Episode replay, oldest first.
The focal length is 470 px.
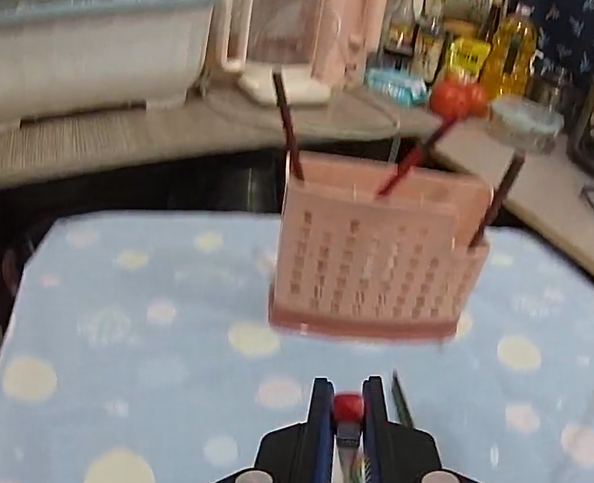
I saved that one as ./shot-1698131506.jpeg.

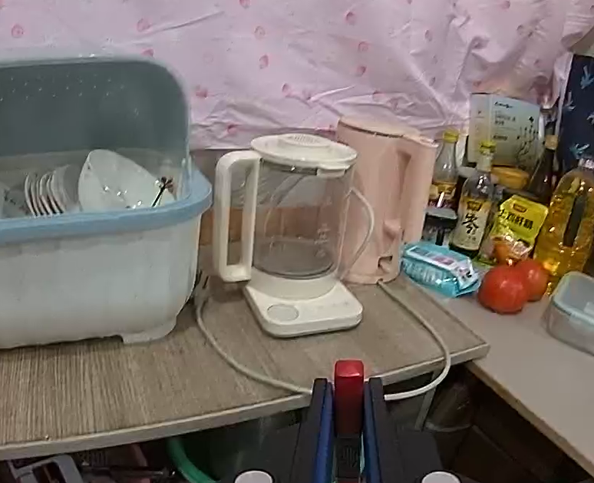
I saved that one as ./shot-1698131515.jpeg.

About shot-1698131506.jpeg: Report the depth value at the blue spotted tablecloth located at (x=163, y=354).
approx. 0.380 meters
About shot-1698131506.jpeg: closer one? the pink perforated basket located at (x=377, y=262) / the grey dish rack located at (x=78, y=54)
the pink perforated basket
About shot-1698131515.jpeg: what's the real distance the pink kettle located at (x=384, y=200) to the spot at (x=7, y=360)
approx. 0.550 meters
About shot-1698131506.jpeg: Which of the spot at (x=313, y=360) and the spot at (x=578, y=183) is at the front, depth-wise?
the spot at (x=313, y=360)
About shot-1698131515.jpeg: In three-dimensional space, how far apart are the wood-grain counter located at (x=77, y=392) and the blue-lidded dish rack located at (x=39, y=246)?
approx. 0.157 meters
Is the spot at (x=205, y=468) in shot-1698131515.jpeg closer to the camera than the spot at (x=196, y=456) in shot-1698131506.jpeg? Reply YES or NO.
NO
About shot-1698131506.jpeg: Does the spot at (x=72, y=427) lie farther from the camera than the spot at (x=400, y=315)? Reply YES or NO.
NO
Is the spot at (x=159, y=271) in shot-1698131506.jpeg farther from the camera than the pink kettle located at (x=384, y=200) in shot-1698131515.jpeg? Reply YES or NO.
NO
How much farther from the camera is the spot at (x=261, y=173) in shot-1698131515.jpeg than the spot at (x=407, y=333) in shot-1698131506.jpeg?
0.142 meters
